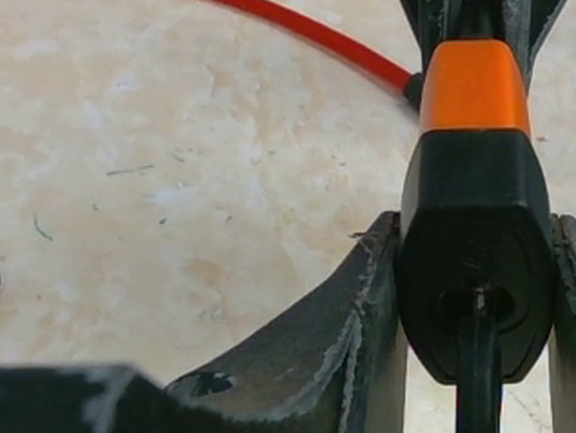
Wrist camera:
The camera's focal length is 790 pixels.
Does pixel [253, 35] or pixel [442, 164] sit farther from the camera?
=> pixel [253, 35]
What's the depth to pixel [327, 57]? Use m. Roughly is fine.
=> roughly 0.54 meters
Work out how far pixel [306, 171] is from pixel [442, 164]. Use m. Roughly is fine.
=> roughly 0.37 meters
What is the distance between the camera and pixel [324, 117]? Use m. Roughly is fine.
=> roughly 0.51 meters
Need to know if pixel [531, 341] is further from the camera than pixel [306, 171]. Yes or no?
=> no
